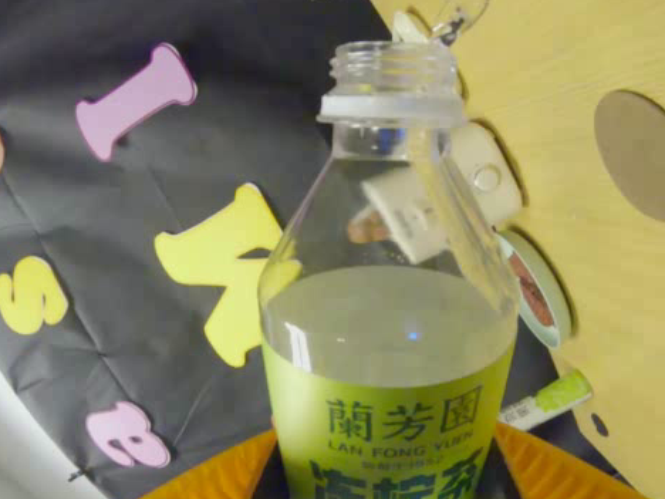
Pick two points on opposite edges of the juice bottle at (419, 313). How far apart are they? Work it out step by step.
Actual size ≈ 5.1 cm
Edge pixels: (263, 328), (515, 305)
Size in pixels = √((515 - 263)² + (328 - 305)²) = 253 px
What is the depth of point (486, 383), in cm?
8.9
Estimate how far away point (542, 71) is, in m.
0.37
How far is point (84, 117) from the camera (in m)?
0.80
